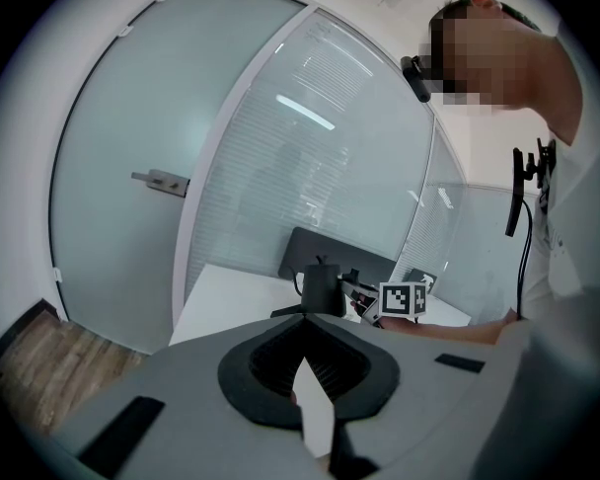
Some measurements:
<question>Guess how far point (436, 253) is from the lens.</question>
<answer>50.2 inches.</answer>
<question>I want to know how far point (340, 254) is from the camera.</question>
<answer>29.6 inches.</answer>
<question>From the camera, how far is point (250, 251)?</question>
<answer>24.6 inches.</answer>
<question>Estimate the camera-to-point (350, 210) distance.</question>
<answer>29.4 inches.</answer>
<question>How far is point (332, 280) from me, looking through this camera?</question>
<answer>14.5 inches.</answer>
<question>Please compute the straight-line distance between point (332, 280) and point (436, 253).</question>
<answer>65.8 inches.</answer>
